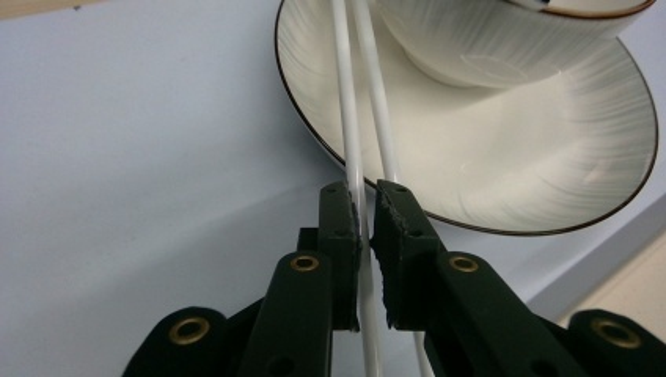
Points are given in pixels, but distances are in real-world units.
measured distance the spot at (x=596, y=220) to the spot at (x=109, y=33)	23.6 cm
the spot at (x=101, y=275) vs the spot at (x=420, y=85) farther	The spot at (x=420, y=85)
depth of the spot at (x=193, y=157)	15.0 cm
